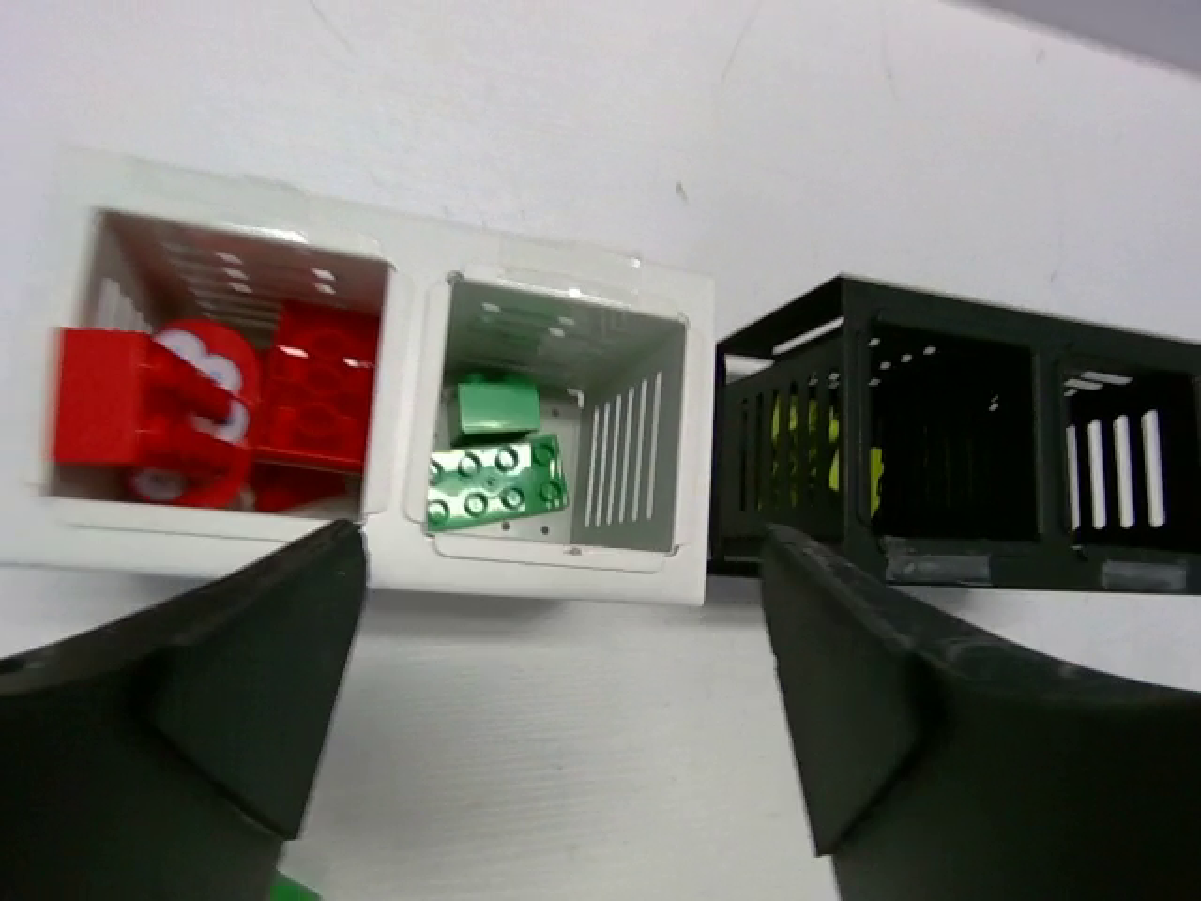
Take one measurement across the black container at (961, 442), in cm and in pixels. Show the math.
Physical span ≈ 10.3 cm
Edges: (954, 583), (966, 302)
Span in pixels = √((966 - 954)² + (583 - 302)²) = 281 px
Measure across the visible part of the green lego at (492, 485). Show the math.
Physical span ≈ 2.9 cm
Edges: (487, 448), (498, 520)
Span in pixels = √((498 - 487)² + (520 - 448)²) = 73 px
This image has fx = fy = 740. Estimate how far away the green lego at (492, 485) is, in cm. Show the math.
Distance = focal length · physical span / span in pixels = 740 · 2.9 / 73 = 29.4 cm
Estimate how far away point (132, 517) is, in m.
0.178
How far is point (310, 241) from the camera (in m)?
0.201
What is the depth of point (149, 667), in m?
0.078
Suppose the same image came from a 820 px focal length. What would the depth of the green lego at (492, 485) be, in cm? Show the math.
Distance = focal length · physical span / span in pixels = 820 · 2.9 / 73 = 32.6 cm
